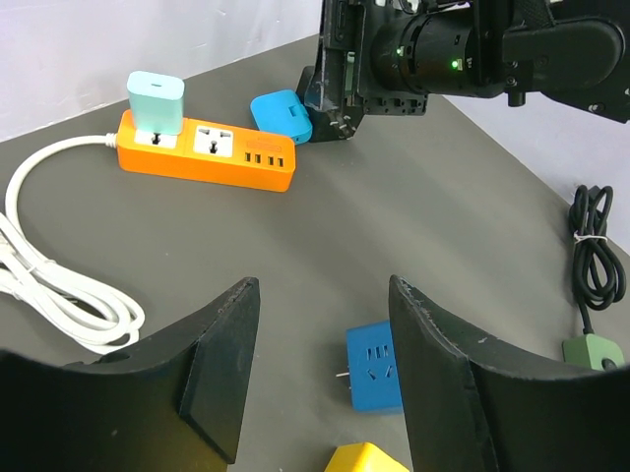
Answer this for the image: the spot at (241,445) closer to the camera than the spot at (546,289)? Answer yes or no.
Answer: yes
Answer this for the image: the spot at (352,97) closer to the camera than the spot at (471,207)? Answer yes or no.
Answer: yes
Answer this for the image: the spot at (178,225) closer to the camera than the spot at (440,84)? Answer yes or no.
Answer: no
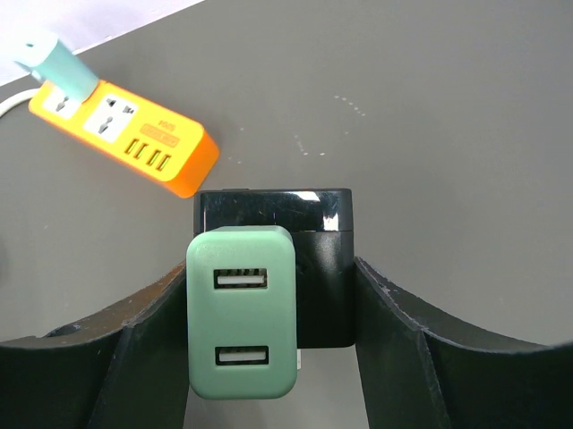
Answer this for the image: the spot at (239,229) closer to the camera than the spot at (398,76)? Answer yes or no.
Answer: yes
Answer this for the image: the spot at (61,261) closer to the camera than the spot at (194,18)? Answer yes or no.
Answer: yes
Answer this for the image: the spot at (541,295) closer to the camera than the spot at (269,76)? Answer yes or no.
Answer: yes
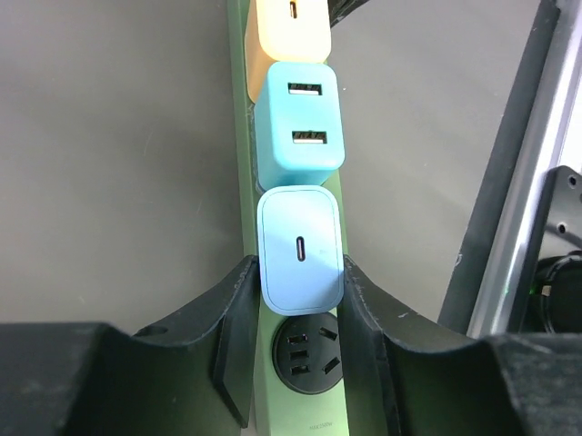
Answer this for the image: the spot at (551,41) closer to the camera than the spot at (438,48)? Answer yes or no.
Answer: no
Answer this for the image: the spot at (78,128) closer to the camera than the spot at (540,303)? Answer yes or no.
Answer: yes
